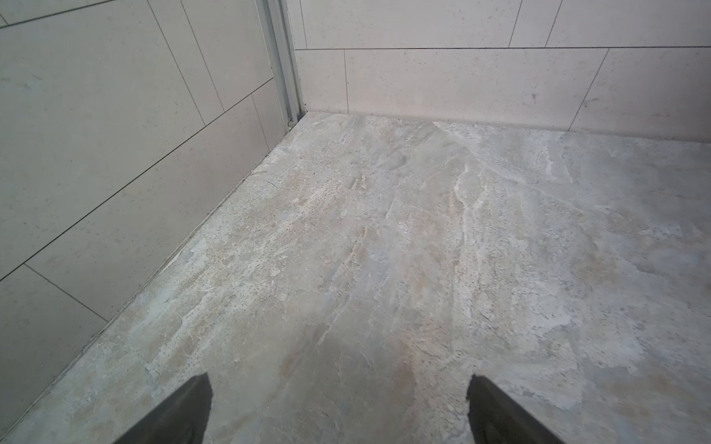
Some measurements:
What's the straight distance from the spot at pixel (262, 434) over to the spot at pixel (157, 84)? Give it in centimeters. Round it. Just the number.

30

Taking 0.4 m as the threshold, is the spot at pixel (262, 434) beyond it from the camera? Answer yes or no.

no

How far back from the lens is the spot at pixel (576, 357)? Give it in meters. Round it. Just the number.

0.17

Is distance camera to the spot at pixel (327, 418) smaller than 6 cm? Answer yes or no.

no

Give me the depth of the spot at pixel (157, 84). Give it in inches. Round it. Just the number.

10

